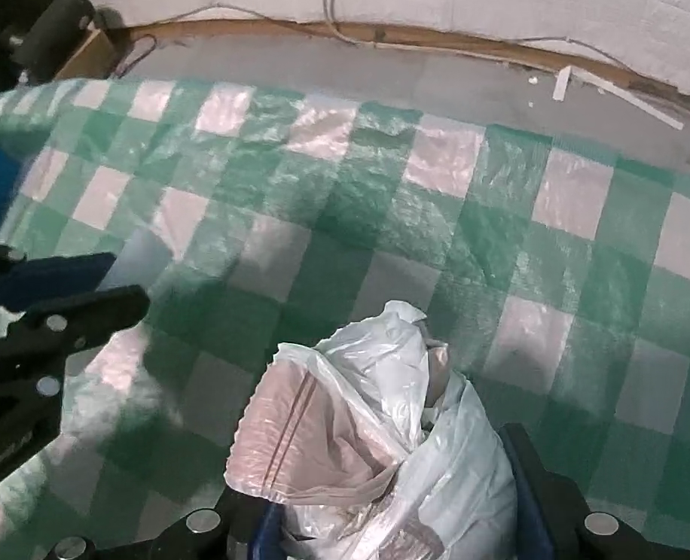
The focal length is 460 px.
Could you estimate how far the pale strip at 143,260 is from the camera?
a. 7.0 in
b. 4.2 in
a
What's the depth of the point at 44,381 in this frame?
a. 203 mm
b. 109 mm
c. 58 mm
b
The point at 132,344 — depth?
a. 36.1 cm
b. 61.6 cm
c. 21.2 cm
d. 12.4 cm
c
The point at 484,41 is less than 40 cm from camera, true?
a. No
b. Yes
a
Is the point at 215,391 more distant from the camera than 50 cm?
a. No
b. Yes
a
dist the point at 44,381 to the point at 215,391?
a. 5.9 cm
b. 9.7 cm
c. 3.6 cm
b
